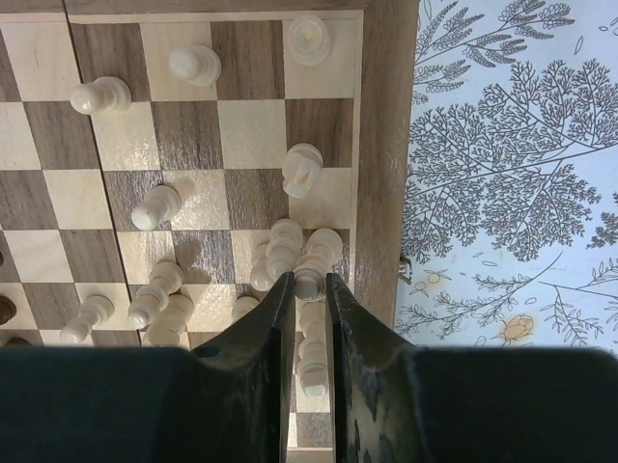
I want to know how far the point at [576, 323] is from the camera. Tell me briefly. Somewhere near 9.3 inches.
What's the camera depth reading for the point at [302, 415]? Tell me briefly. The point at [302, 415] sits about 9.3 inches away.
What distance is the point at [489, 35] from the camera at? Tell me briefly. The camera is 6.9 inches from the point at [489, 35].
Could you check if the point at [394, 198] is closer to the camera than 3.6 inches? no
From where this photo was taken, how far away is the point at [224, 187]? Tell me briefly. Approximately 7.1 inches.
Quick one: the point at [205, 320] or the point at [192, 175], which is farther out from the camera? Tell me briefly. I'd go with the point at [205, 320].
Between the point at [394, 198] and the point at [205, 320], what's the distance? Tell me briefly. 4.8 inches or so.
